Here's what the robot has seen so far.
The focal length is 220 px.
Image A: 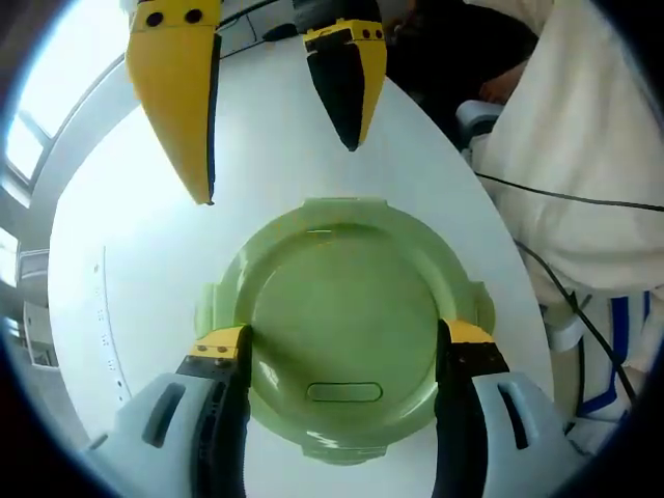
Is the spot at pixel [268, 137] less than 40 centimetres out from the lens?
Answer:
yes
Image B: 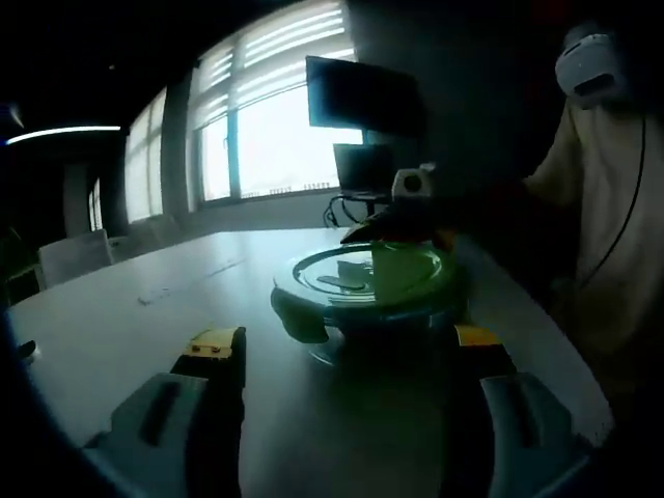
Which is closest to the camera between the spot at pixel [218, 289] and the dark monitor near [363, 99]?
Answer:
The spot at pixel [218, 289].
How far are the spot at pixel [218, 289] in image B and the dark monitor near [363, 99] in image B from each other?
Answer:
They're about 94.6 centimetres apart.
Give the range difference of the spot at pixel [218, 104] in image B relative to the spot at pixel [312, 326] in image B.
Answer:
Roughly 142.8 centimetres farther from the camera.
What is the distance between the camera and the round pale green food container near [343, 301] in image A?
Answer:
It's about 12.3 centimetres away.
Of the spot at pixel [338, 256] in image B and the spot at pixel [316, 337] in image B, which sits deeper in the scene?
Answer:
Looks like the spot at pixel [338, 256] in image B.
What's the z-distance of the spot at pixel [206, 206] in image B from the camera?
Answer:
Roughly 185.7 centimetres.
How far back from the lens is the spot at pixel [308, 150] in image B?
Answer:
Approximately 143.4 centimetres.
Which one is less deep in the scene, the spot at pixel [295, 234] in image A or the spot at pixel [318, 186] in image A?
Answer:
Should be the spot at pixel [295, 234] in image A.
